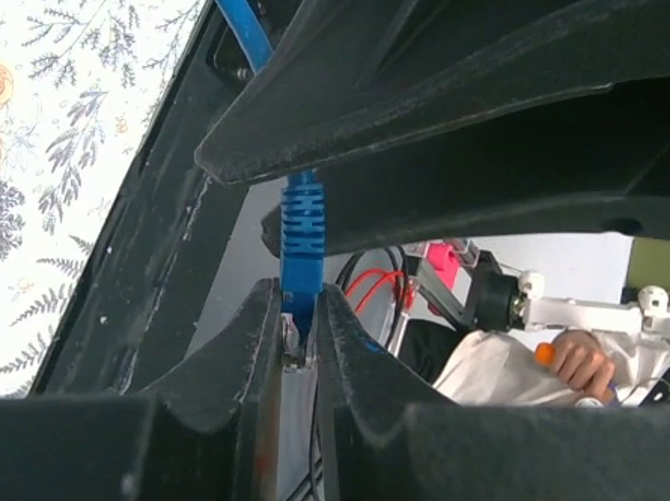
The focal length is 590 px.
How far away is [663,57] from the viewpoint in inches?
3.48

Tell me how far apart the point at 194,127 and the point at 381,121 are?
398mm

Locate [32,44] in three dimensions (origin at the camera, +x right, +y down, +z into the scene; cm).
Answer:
(-18.6, -12.7, 34.6)

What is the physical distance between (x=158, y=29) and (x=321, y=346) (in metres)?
0.392

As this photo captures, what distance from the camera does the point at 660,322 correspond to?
1.100m

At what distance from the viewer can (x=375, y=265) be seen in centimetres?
81.1

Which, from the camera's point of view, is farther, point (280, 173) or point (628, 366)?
point (628, 366)

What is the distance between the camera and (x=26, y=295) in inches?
14.63

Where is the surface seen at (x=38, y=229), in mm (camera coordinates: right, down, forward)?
(-192, -14, 371)

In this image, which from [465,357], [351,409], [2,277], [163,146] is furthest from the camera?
[465,357]

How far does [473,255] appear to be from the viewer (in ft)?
3.669

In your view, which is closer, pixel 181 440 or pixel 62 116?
pixel 181 440

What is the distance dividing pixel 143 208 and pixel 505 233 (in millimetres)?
359

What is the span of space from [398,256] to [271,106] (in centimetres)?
75.6

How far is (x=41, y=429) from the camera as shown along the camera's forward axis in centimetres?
3.2

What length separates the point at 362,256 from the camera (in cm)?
77.6

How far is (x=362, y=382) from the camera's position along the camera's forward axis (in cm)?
8.3

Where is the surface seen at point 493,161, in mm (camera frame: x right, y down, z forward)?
(34, -20, 130)

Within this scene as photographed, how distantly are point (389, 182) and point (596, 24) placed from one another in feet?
0.195

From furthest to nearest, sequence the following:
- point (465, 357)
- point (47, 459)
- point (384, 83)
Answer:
point (465, 357) → point (384, 83) → point (47, 459)

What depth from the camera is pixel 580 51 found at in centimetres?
9.0

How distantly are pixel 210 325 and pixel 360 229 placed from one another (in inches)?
16.64

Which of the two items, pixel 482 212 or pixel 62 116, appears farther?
pixel 62 116
